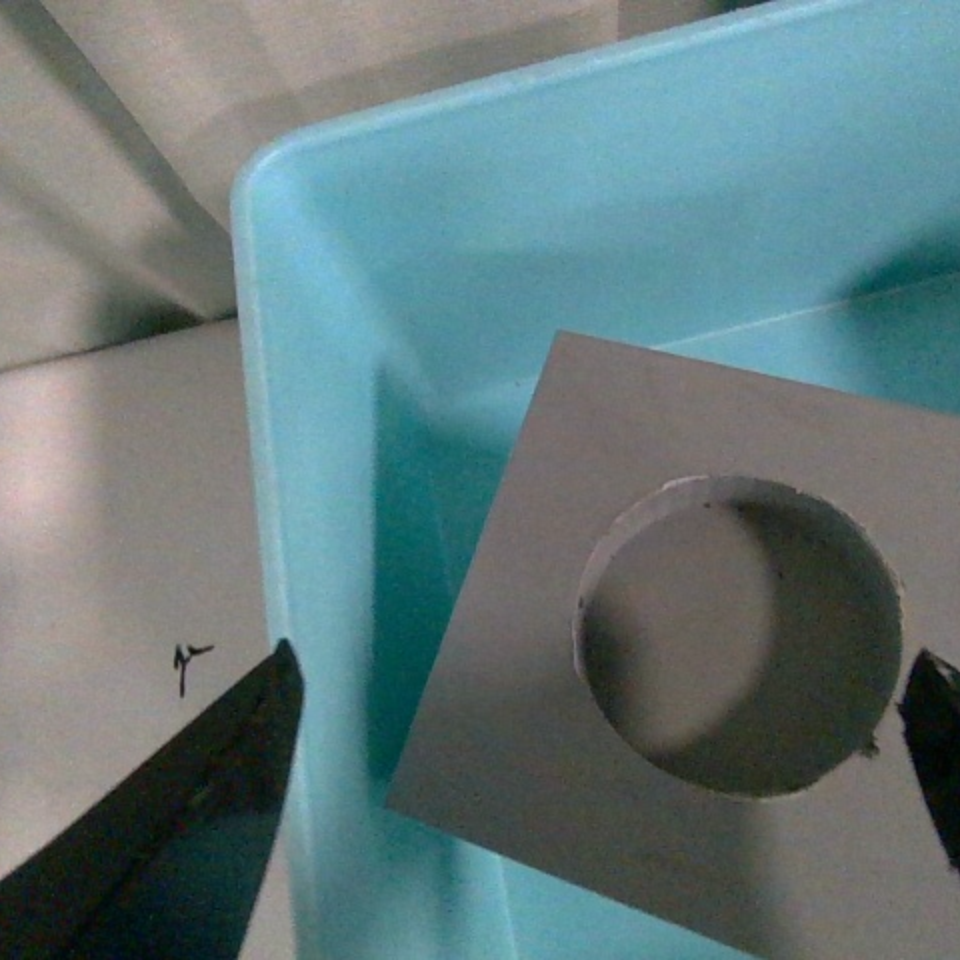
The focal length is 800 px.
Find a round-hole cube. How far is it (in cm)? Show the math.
Position in the image: (735, 663)
Endpoints: (675, 920), (793, 383)
Apparent span = √((793 - 675)² + (920 - 383)²) = 550 px
Actual span ≈ 8.9 cm
Depth = focal length × actual span / apparent span = 800 × 8.9 / 550 = 12.9 cm
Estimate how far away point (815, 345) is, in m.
0.233
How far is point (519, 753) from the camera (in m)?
0.125
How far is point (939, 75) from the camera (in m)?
0.165
